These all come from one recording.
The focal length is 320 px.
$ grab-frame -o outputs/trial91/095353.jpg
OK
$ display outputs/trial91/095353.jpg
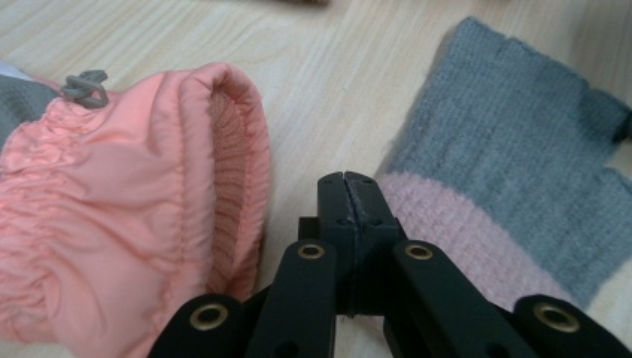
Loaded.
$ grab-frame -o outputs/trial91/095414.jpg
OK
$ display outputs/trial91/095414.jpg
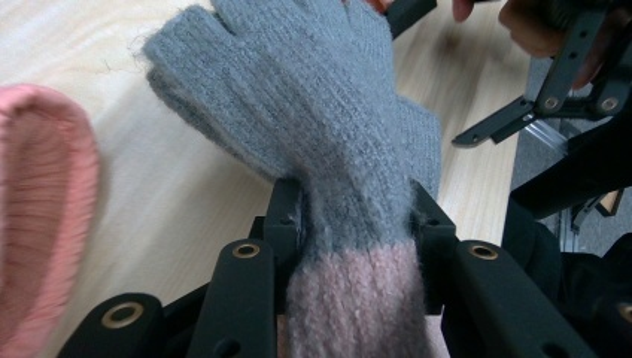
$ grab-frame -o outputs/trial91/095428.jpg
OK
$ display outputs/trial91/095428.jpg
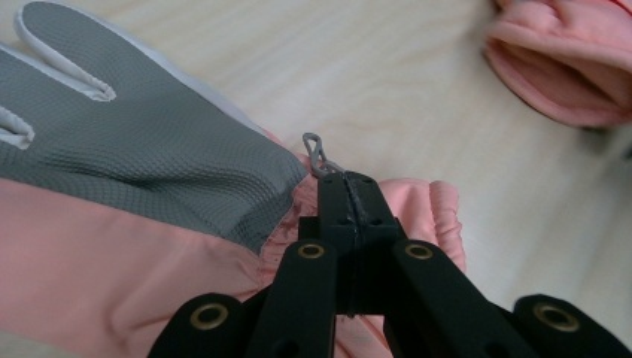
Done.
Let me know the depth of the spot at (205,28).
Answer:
6.5 inches
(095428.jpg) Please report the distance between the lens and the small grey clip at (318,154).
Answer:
6.1 inches
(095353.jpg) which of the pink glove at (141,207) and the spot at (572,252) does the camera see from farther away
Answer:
the spot at (572,252)
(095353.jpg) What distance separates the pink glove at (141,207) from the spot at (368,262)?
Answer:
2.3 inches
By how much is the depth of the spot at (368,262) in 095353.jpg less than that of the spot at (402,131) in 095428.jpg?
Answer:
3.8 inches
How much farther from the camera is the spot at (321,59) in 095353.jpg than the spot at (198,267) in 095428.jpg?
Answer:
1.8 inches
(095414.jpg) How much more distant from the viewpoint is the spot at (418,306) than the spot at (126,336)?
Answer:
1.0 inches
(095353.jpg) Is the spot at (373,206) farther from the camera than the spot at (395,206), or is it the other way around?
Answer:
the spot at (395,206)
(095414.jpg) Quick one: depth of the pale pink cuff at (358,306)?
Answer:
2.9 inches
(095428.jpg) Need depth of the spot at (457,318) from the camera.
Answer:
2.0 inches
